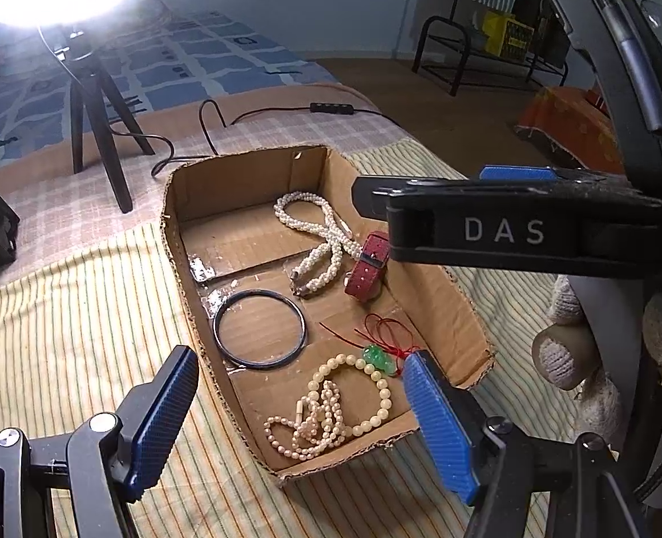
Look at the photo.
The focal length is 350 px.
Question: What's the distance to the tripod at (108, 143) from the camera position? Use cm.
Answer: Roughly 29.8cm

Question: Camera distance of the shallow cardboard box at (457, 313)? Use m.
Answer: Roughly 0.250m

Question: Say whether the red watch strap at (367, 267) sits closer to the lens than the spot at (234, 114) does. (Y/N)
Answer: Y

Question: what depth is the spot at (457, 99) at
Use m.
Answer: Roughly 1.611m

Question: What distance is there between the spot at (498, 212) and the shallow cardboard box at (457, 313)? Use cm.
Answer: Roughly 18.9cm

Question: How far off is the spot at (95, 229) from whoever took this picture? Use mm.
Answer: Roughly 304mm

